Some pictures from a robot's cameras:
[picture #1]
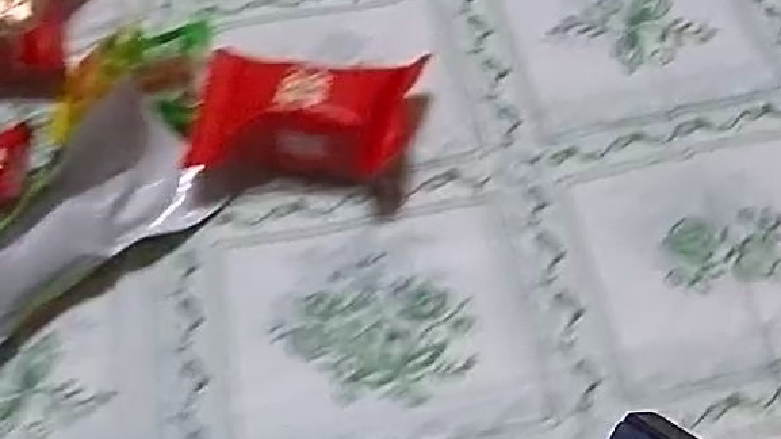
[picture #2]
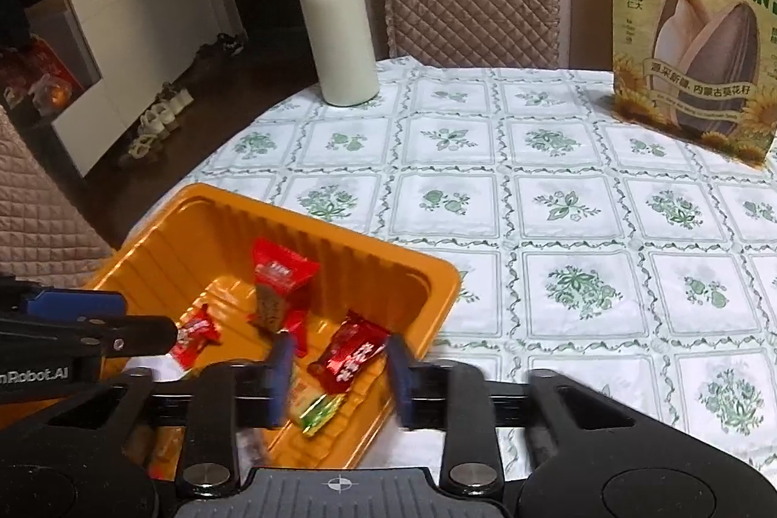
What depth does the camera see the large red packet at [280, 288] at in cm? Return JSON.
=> {"result_cm": 26.2}
